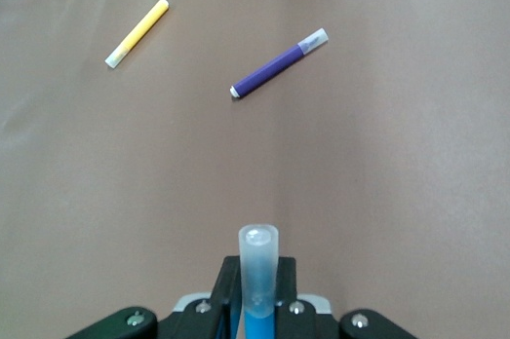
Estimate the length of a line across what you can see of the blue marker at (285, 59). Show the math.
True span ≈ 13.2 cm
Edges: (232, 95), (325, 33)
Apparent span = √((325 - 232)² + (95 - 33)²) = 112 px
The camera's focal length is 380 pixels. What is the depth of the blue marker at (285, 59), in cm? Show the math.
Distance = focal length · true span / apparent span = 380 · 13.2 / 112 = 44.8 cm
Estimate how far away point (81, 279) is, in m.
0.400
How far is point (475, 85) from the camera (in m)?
0.367
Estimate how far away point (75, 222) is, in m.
0.439
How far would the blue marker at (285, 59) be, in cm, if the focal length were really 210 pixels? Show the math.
Distance = focal length · true span / apparent span = 210 · 13.2 / 112 = 24.8 cm
